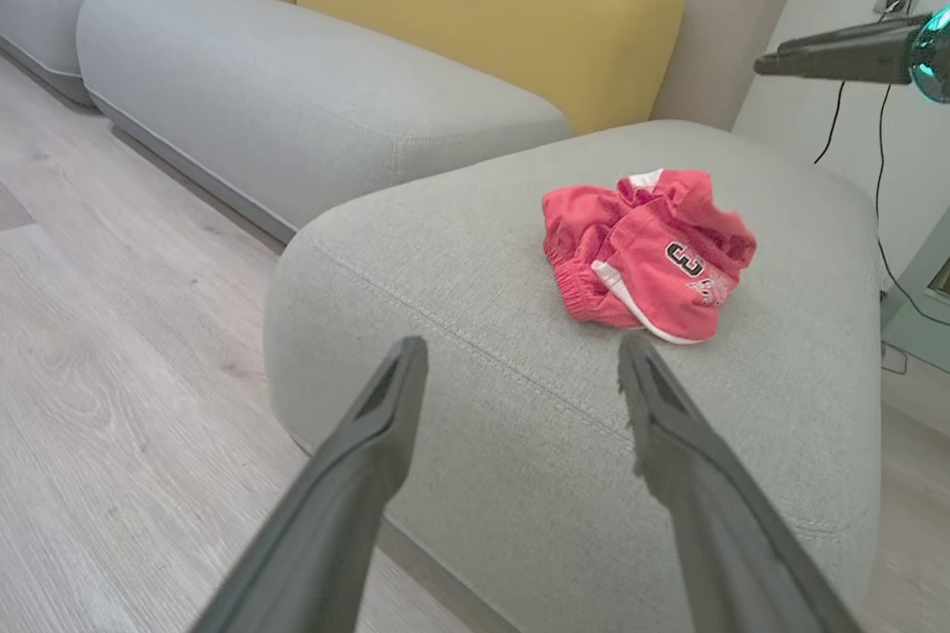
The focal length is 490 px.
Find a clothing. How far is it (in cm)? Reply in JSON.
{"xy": [647, 249], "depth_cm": 37.8}
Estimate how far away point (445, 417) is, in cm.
37.7
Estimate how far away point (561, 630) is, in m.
0.378
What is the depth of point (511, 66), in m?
1.194
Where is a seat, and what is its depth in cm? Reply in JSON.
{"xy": [523, 505], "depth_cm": 35.8}
